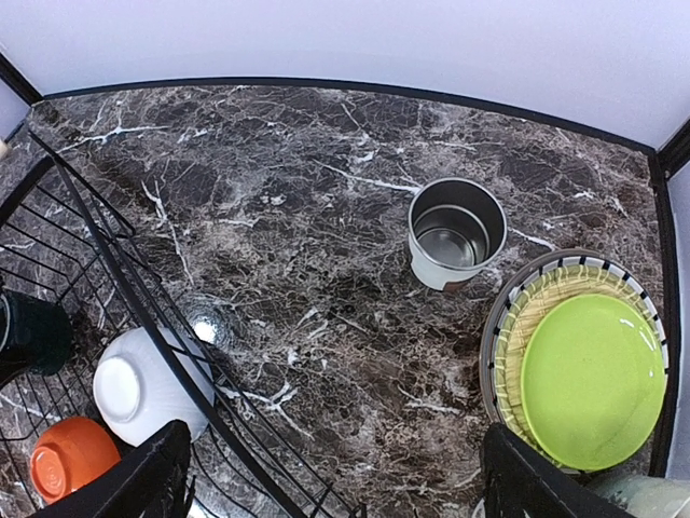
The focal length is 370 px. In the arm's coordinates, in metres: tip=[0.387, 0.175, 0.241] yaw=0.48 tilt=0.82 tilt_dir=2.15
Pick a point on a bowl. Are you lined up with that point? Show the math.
Bowl: at (140, 396)
Going straight down, the gripper lands at: (365, 411)
Offset right in the image ≈ -0.167 m
Offset up in the image ≈ 0.005 m
Image right, in the arm's axes = (cos(yaw), sin(yaw)) = (cos(0.48), sin(0.48)) = (0.887, 0.462)
Image up, in the arm's axes = (-sin(yaw), cos(yaw)) = (-0.462, 0.887)
Move = offset right × image right + offset up × image up = -0.167 × (0.887, 0.462) + 0.005 × (-0.462, 0.887) = (-0.150, -0.073) m
New position = tip + move = (0.387, 0.175) + (-0.150, -0.073) = (0.237, 0.102) m
Length of the move = √((-0.150)² + (-0.073)²) = 0.167 m
Lined up (within 0.02 m)? 0.167 ≥ 0.02, so no
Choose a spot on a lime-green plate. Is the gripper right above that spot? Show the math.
Lime-green plate: at (593, 380)
Going straight down, the gripper lands at: (365, 411)
Offset right in the image ≈ 0.198 m
Offset up in the image ≈ 0.008 m
Image right, in the arm's axes = (cos(yaw), sin(yaw)) = (cos(0.48), sin(0.48)) = (0.887, 0.462)
Image up, in the arm's axes = (-sin(yaw), cos(yaw)) = (-0.462, 0.887)
Move = offset right × image right + offset up × image up = 0.198 × (0.887, 0.462) + 0.008 × (-0.462, 0.887) = (0.172, 0.099) m
New position = tip + move = (0.387, 0.175) + (0.172, 0.099) = (0.559, 0.274) m
Length of the move = √(0.172² + 0.099²) = 0.198 m
Lined up (within 0.02 m)? 0.198 ≥ 0.02, so no
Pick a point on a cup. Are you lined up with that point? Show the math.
Cup: at (456, 218)
Going straight down, the gripper lands at: (365, 411)
Offset right in the image ≈ 0.089 m
Offset up in the image ≈ 0.166 m
Image right, in the arm's axes = (cos(yaw), sin(yaw)) = (cos(0.48), sin(0.48)) = (0.887, 0.462)
Image up, in the arm's axes = (-sin(yaw), cos(yaw)) = (-0.462, 0.887)
Move = offset right × image right + offset up × image up = 0.089 × (0.887, 0.462) + 0.166 × (-0.462, 0.887) = (0.002, 0.188) m
New position = tip + move = (0.387, 0.175) + (0.002, 0.188) = (0.389, 0.363) m
Length of the move = √(0.002² + 0.188²) = 0.188 m
Lined up (within 0.02 m)? 0.188 ≥ 0.02, so no
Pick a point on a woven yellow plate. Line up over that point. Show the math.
Woven yellow plate: at (564, 283)
Going straight down, the gripper lands at: (365, 411)
Offset right in the image ≈ 0.182 m
Offset up in the image ≈ 0.097 m
Image right, in the arm's axes = (cos(yaw), sin(yaw)) = (cos(0.48), sin(0.48)) = (0.887, 0.462)
Image up, in the arm's axes = (-sin(yaw), cos(yaw)) = (-0.462, 0.887)
Move = offset right × image right + offset up × image up = 0.182 × (0.887, 0.462) + 0.097 × (-0.462, 0.887) = (0.117, 0.170) m
New position = tip + move = (0.387, 0.175) + (0.117, 0.170) = (0.504, 0.345) m
Length of the move = √(0.117² + 0.170²) = 0.206 m
Already lined up (within 0.02 m)? 0.206 ≥ 0.02, so no
